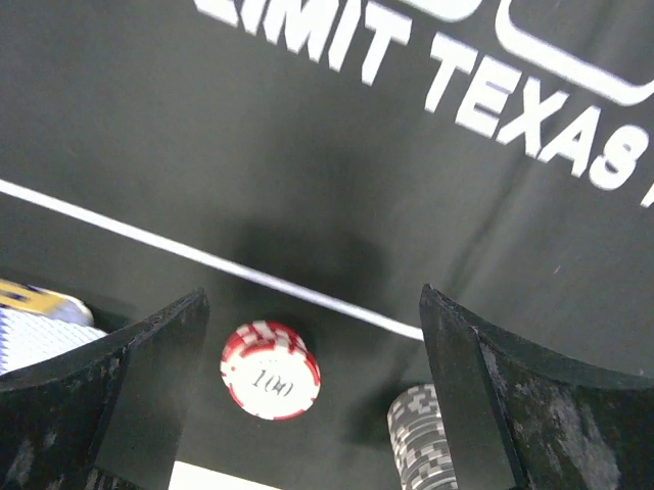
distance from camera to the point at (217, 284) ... 7 in.
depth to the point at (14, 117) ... 6 in.
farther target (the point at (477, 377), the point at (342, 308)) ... The point at (342, 308).
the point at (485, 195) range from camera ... 7 in.
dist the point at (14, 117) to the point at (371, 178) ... 6 in.
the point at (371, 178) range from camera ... 7 in.
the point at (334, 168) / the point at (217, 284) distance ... 3 in.
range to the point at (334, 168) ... 7 in.
